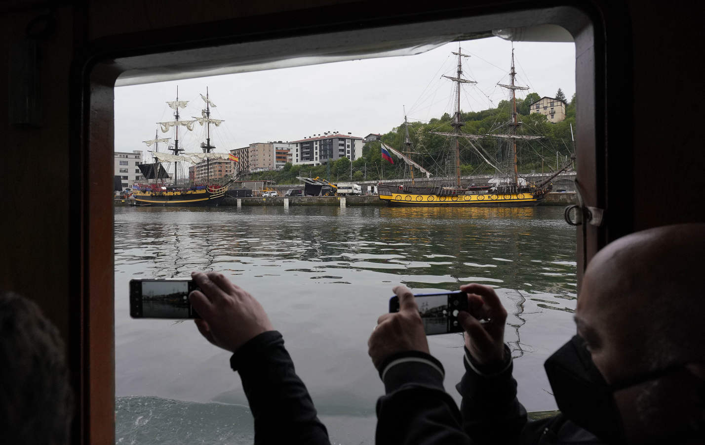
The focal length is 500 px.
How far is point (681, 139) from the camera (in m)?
0.97
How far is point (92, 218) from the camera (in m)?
1.06
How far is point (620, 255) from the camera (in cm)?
89.0
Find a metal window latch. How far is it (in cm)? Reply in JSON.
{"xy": [583, 212], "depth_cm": 100.7}
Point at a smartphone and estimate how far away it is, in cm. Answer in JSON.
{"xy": [437, 311], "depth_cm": 95.2}
